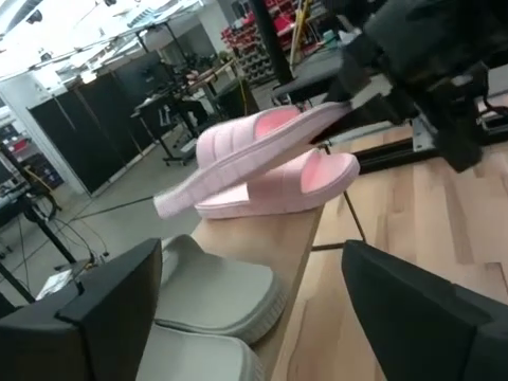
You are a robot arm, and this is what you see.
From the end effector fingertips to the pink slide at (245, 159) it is 20 cm.
